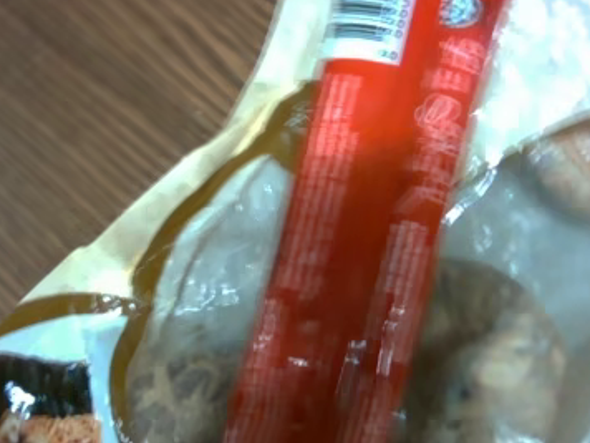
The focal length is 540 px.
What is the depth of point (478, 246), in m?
0.11
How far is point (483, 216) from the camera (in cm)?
11.4
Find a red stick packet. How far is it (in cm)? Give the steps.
Position in the image: (333, 340)
Edges: (281, 239), (430, 279)
Size in the image = √((430 − 281)² + (279 − 239)²) = 154 px
True size ≈ 2.6 cm
Depth = focal length × true size ÷ size in the image = 540 × 2.6 ÷ 154 = 9.1 cm
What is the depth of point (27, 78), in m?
0.15
